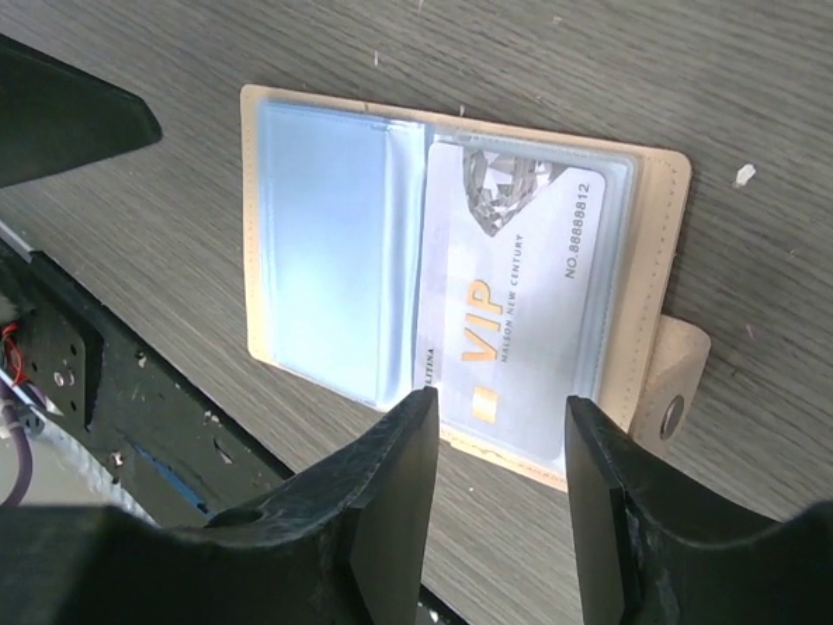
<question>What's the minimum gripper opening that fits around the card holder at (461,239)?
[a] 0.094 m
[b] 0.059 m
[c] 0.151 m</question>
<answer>[a]</answer>
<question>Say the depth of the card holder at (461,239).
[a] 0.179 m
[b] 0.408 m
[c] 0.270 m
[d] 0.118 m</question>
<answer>[a]</answer>
